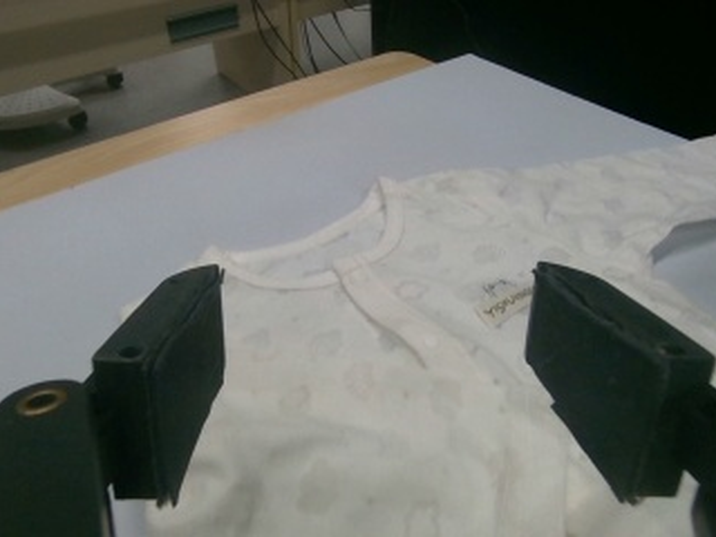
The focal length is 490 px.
Given 5 inches, is the spot at pixel (x=417, y=343) nearer the camera than that?
(a) No
(b) Yes
a
Given 8.8 inches, is the spot at pixel (x=276, y=198) nearer the camera than that?
(a) Yes
(b) No
b
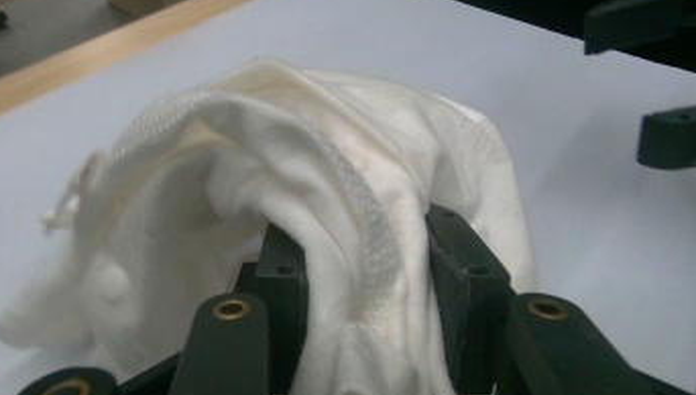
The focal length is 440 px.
Given 30 inches, is the spot at pixel (x=666, y=78) nearer the camera than that?
(a) No
(b) Yes
b
Given 6 inches, is the spot at pixel (x=564, y=72) nearer the camera than that?
(a) No
(b) Yes
a
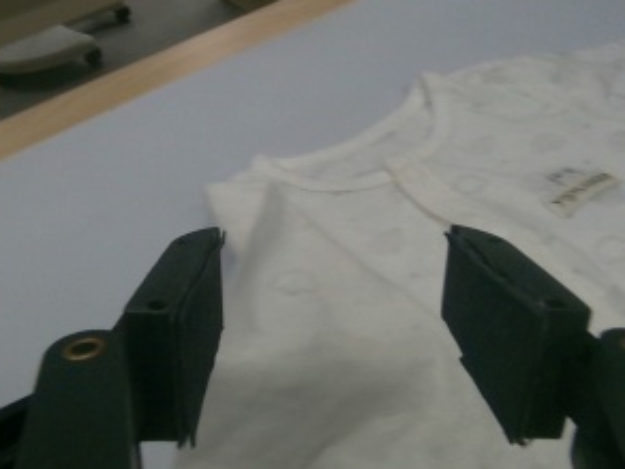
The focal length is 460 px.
Given 20 inches, is the spot at pixel (x=26, y=322) nearer the camera than that?
(a) Yes
(b) No
a
Given 3 inches, is the spot at pixel (x=390, y=405) nearer the camera than that?
(a) Yes
(b) No
b
